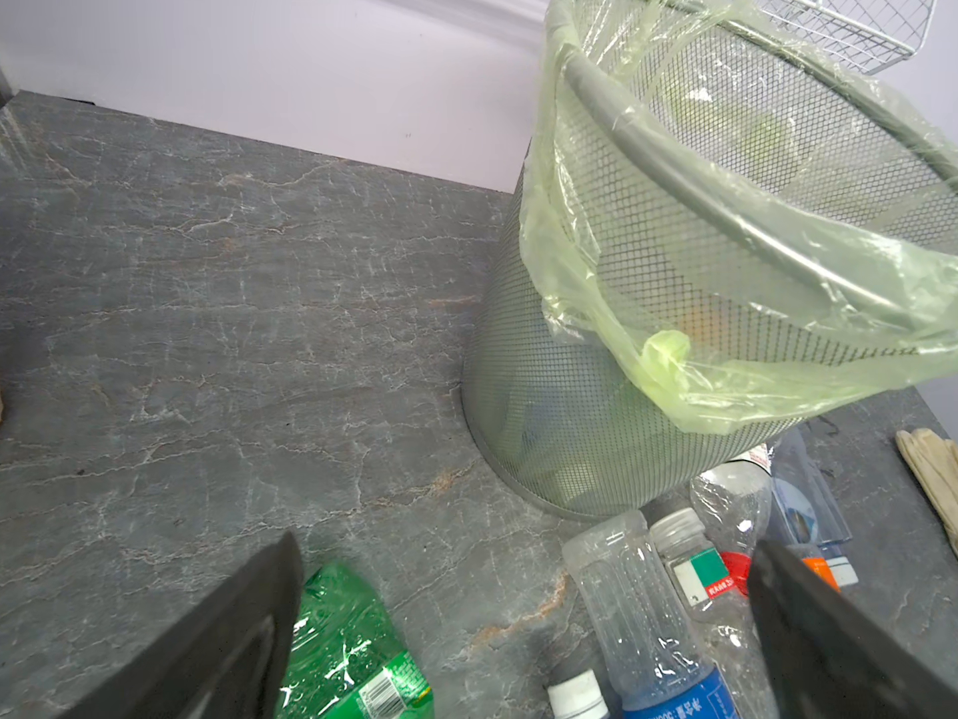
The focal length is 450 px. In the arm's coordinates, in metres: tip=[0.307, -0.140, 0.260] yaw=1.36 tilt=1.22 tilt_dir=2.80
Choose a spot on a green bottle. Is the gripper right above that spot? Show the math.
Green bottle: pixel (349, 642)
Spot straight below the gripper: (377, 688)
Error right in the image: about -0.019 m
Error up in the image: about 0.018 m
Image right, in the arm's axes = (cos(yaw), sin(yaw)) = (cos(1.36), sin(1.36)) = (0.209, 0.978)
Image up, in the arm's axes = (-sin(yaw), cos(yaw)) = (-0.978, 0.209)
Move = error right * image right + error up * image up = -0.019 * (0.209, 0.978) + 0.018 * (-0.978, 0.209) = (-0.022, -0.015) m
Target = tip + move = (0.307, -0.140) + (-0.022, -0.015) = (0.285, -0.155) m
Distance to move = sqrt((-0.022)^2 + (-0.015)^2) = 0.027 m
Lined up (within 0.02 m)? 0.027 >= 0.02, so no
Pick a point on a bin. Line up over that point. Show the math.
Bin: pixel (556, 406)
Spot straight below the gripper: (377, 688)
Error right in the image: about 0.072 m
Error up in the image: about 0.121 m
Image right, in the arm's axes = (cos(yaw), sin(yaw)) = (cos(1.36), sin(1.36)) = (0.209, 0.978)
Image up, in the arm's axes = (-sin(yaw), cos(yaw)) = (-0.978, 0.209)
Move = error right * image right + error up * image up = 0.072 * (0.209, 0.978) + 0.121 * (-0.978, 0.209) = (-0.103, 0.096) m
Target = tip + move = (0.307, -0.140) + (-0.103, 0.096) = (0.204, -0.044) m
Distance to move = sqrt((-0.103)^2 + 0.096^2) = 0.141 m
Lined up to begin with (within 0.02 m)? 0.141 >= 0.02, so no
